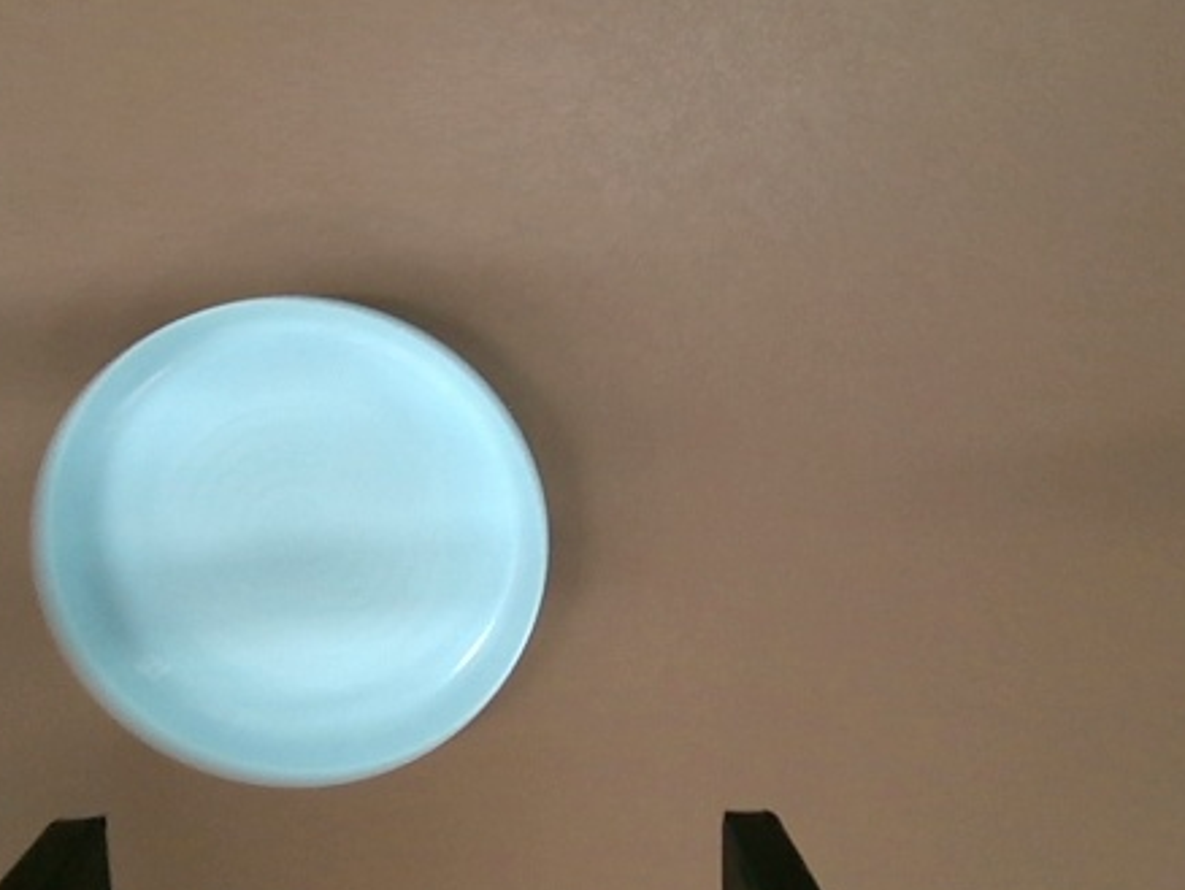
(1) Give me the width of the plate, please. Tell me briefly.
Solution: Measured across, the plate comes to 189 millimetres.
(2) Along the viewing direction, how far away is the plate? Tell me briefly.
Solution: The plate lies at roughly 391 millimetres from the camera.
